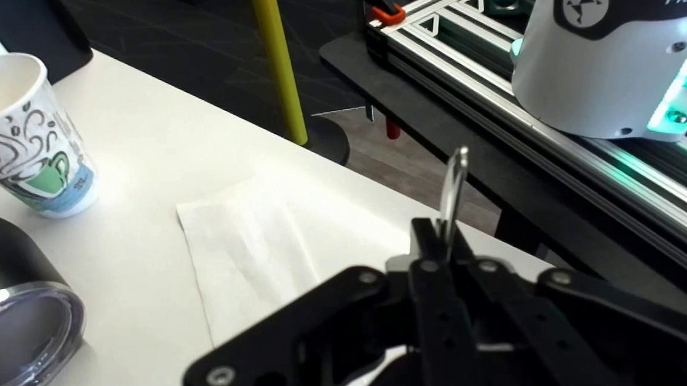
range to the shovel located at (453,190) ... 5.9 inches.
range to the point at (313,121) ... 69.3 inches.
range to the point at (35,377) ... 11.2 inches.
